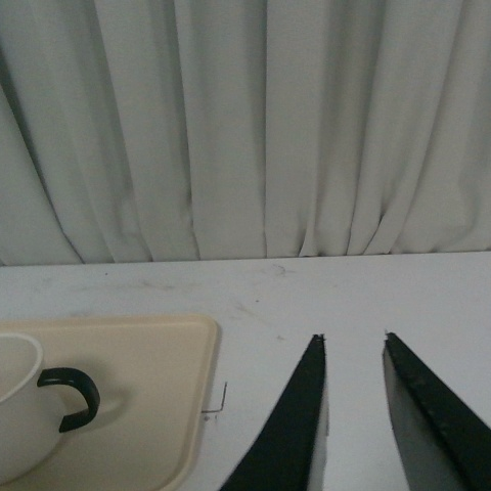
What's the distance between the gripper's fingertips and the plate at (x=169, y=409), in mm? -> 347 mm
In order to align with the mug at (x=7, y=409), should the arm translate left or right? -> left
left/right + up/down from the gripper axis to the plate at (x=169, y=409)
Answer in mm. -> 138 mm left, 259 mm down
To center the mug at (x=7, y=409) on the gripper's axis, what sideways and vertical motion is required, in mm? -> 218 mm left, 171 mm down
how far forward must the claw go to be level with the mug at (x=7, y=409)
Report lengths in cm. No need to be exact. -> 11 cm
